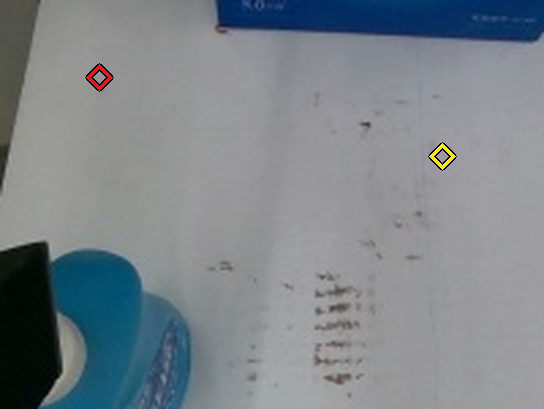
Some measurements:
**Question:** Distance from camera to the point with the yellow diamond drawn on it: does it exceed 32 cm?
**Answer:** yes

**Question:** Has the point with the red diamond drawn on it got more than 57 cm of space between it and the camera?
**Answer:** no

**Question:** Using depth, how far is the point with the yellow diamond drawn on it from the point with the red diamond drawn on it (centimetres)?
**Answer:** distance from the point with the yellow diamond drawn on it to the point with the red diamond drawn on it is roughly 25.8 cm

